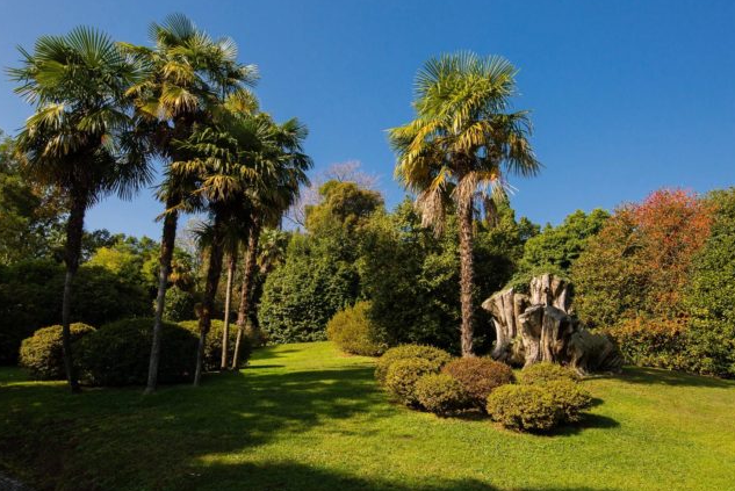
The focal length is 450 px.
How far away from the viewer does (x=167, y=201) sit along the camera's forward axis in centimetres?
1095

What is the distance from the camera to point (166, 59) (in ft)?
36.4

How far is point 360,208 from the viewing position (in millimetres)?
38371

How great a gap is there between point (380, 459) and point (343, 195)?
31578 mm

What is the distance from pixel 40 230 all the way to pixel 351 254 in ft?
82.9

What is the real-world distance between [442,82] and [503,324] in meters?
8.19

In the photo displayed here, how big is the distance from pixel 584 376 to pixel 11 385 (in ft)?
51.8

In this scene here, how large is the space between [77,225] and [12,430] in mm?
4421

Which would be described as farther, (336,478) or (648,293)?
(648,293)

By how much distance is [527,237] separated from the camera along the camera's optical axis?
26.9 metres

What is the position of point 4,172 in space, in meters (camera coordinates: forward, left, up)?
(30.53, 24.82, 4.99)

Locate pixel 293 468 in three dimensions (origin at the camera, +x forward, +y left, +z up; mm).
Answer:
(6241, 1027, -3080)

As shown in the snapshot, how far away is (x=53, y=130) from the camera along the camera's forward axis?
9939 mm

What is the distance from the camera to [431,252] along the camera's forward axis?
20.3 metres

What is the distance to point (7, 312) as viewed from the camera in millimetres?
17901

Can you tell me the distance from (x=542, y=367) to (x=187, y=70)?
10.7 metres

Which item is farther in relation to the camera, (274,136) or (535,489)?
(274,136)

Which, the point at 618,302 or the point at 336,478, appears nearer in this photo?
the point at 336,478

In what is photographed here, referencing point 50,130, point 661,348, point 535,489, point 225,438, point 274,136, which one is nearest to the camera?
point 535,489

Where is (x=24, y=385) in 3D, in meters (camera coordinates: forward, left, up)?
(11.62, 8.90, -3.65)

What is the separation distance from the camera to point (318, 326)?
30.1 m

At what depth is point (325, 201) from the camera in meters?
38.7

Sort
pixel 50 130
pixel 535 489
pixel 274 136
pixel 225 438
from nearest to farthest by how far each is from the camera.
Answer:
pixel 535 489, pixel 225 438, pixel 50 130, pixel 274 136
